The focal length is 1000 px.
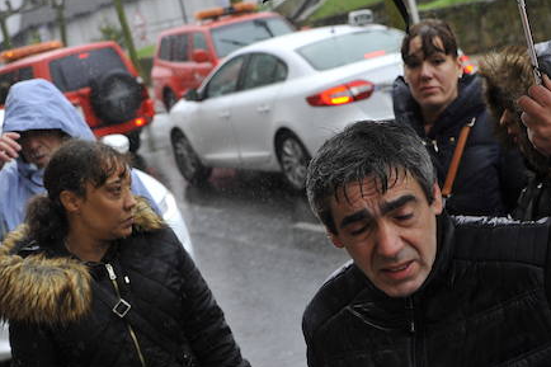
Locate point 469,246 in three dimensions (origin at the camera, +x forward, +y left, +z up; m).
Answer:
(2.00, -0.38, -0.13)

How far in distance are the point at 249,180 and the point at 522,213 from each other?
9.97 metres

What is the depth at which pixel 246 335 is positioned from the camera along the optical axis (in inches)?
280

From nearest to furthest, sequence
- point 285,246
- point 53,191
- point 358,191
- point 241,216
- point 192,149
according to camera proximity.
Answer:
point 358,191
point 53,191
point 285,246
point 241,216
point 192,149

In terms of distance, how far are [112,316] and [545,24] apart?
49.1 ft

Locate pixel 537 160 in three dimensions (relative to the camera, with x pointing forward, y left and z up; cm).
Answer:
(287, -74, 6)

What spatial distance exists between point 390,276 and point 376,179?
0.65 feet

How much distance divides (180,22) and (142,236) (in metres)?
56.3

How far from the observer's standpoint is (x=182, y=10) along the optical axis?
5733 cm

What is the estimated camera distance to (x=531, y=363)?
1.93 m

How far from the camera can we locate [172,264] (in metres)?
3.03

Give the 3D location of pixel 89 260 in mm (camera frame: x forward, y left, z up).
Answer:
(2961, 553, -230)

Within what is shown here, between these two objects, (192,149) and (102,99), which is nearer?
(192,149)

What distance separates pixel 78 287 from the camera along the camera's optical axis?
2776 mm

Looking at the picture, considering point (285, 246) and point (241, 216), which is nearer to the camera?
point (285, 246)

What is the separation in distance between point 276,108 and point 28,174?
6535 millimetres

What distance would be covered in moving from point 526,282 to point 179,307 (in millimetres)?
1326

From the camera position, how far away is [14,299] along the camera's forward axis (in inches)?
110

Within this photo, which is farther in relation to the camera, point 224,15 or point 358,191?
point 224,15

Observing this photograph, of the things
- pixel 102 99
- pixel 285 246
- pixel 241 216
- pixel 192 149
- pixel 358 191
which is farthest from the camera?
pixel 102 99

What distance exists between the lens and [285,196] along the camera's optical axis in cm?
1149

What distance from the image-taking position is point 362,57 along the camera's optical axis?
10316mm

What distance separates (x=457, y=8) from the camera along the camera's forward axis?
1979 cm
